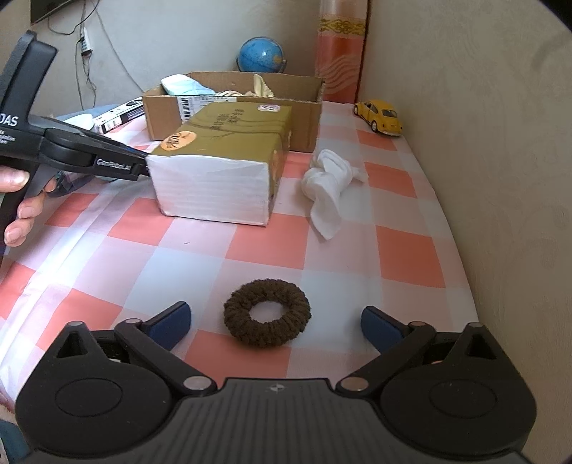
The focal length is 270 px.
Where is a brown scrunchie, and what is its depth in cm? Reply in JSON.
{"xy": [249, 331], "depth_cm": 13.5}
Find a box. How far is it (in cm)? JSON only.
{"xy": [219, 168], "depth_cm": 17.4}
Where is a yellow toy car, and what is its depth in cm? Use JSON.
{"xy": [378, 113], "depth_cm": 35.6}
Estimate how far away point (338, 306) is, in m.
0.16
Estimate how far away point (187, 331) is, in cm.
13.7
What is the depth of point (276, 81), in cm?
35.0
